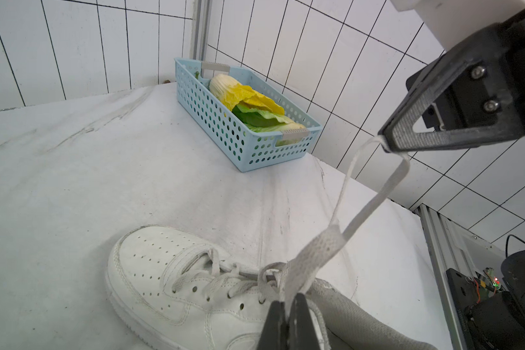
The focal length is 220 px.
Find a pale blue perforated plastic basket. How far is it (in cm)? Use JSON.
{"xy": [250, 149], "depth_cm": 36.0}
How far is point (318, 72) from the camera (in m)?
0.514
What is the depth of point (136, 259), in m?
0.177
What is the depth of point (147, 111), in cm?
41.2
